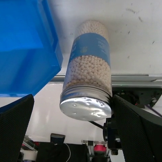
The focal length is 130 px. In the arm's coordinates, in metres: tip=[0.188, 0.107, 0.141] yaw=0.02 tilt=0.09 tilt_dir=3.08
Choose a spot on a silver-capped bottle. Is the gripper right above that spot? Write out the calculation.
Silver-capped bottle: pixel (88, 67)
Where the gripper would land: (72, 97)
Error right in the picture ≈ 0.014 m
Error up in the picture ≈ 0.024 m
Picture right, in the arm's axes = (cos(yaw), sin(yaw)) = (cos(0.02), sin(0.02)) = (1.000, 0.020)
Picture up, in the arm's axes = (-sin(yaw), cos(yaw)) = (-0.020, 1.000)
Move = error right × picture right + error up × picture up = 0.014 × (1.000, 0.020) + 0.024 × (-0.020, 1.000) = (0.014, 0.024) m
New position = tip + move = (0.188, 0.107) + (0.014, 0.024) = (0.202, 0.131) m
Length of the move = √(0.014² + 0.024²) = 0.028 m
Lined up (within 0.02 m)? 0.028 ≥ 0.02, so no
